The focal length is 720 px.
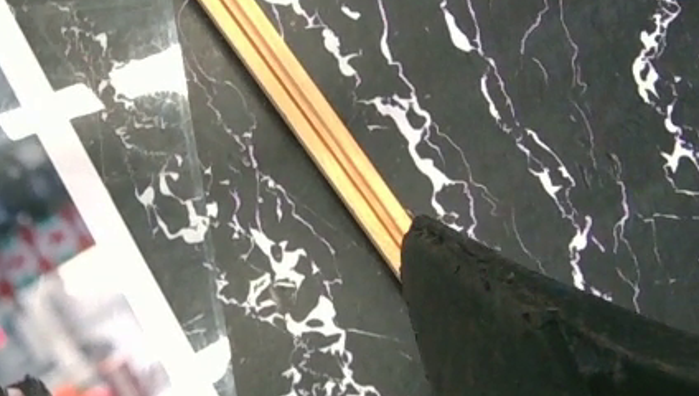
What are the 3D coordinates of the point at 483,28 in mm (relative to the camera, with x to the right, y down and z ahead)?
(73, -96, 419)

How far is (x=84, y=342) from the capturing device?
33.5 cm

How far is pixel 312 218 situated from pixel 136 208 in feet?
0.307

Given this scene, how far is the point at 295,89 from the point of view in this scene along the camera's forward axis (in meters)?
0.363

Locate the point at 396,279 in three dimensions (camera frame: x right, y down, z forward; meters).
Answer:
(0.023, 0.043, 0.402)

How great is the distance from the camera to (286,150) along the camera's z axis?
1.233ft

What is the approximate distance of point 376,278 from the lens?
0.399 metres

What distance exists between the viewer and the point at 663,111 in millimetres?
469

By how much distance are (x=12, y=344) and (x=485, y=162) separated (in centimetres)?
27.0

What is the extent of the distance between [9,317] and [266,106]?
0.166 meters

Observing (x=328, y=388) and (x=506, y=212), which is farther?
(x=506, y=212)

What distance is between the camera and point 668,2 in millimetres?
468

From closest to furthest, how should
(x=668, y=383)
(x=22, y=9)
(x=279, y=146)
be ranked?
(x=668, y=383) → (x=22, y=9) → (x=279, y=146)

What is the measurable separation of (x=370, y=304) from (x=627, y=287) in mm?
163

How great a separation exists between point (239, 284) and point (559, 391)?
0.287 m

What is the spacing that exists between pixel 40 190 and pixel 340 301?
0.548 ft

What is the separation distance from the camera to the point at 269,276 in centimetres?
37.5

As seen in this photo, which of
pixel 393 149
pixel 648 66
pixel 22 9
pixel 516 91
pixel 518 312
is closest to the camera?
pixel 518 312

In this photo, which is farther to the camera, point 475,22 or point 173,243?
point 475,22

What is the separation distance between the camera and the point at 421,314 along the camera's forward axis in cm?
14.6

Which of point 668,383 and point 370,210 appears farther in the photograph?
point 370,210

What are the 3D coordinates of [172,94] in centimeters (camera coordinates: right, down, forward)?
(-8.9, -5.2, 34.9)

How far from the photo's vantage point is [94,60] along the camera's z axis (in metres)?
0.334
